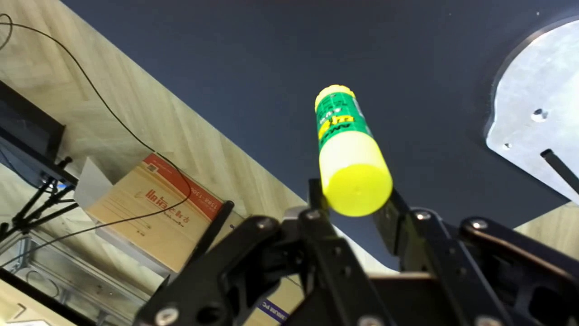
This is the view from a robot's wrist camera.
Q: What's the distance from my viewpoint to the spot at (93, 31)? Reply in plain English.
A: The spot at (93, 31) is at a depth of 131.4 centimeters.
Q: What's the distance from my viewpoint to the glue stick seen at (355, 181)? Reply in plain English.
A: The glue stick seen at (355, 181) is at a depth of 14.1 centimeters.
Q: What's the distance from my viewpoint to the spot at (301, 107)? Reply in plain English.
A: The spot at (301, 107) is at a depth of 45.2 centimeters.
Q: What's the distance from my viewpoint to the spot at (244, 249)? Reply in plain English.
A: The spot at (244, 249) is at a depth of 10.5 centimeters.
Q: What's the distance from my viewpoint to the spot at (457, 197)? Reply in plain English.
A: The spot at (457, 197) is at a depth of 46.3 centimeters.
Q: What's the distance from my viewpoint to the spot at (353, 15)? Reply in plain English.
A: The spot at (353, 15) is at a depth of 37.6 centimeters.
